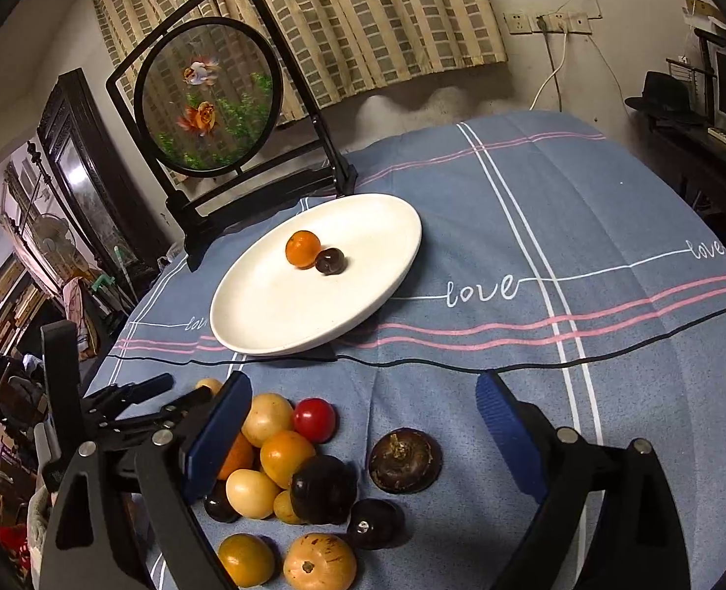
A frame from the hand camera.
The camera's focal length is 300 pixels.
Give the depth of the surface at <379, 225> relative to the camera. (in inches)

Approximately 13.7 inches.

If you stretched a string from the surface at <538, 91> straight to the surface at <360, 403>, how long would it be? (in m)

Around 1.040 meters.

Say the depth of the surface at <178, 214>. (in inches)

About 20.5 inches.

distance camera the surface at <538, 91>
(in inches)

I'd say 26.9 inches.

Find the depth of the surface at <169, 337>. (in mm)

Its depth is about 380 millimeters.

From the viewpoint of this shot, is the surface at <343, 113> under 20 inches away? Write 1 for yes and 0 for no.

0

